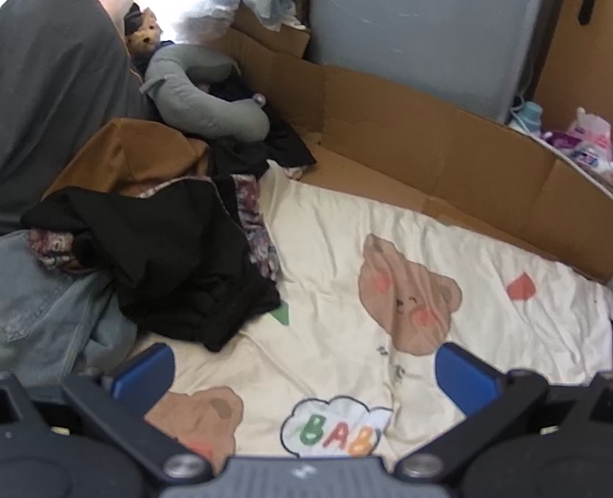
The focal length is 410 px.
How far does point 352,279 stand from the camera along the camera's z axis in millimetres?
667

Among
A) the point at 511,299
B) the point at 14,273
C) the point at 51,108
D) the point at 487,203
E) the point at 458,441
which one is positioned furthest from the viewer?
the point at 487,203

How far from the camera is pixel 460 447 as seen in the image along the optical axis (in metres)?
0.064

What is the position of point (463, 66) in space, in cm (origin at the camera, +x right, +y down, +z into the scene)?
(29.8, -34.6, 66.3)

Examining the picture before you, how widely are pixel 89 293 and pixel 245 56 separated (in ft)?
2.033

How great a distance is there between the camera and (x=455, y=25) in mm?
618

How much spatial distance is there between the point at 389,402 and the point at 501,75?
24.10 inches

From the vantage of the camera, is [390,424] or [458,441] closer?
[458,441]

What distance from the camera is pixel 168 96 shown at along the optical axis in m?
0.680

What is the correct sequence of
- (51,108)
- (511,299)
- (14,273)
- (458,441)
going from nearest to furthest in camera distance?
(458,441), (14,273), (51,108), (511,299)

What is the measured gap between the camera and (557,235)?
701 mm

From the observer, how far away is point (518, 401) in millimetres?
77

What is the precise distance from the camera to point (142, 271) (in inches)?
19.23

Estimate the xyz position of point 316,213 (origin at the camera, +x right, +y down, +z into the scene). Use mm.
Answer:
(20, -68, 763)

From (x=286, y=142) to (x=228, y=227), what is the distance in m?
0.311

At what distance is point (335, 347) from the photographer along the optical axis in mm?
593

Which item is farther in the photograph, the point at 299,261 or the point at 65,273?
the point at 299,261

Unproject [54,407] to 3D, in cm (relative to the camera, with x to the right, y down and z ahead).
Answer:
(-6.1, 3.9, 7.8)

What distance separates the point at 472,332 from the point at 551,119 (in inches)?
24.17

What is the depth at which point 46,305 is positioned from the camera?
47.4 cm

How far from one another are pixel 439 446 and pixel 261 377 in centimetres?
52.0

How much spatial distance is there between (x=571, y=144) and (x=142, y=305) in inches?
31.60

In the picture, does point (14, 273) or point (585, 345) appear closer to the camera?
point (14, 273)
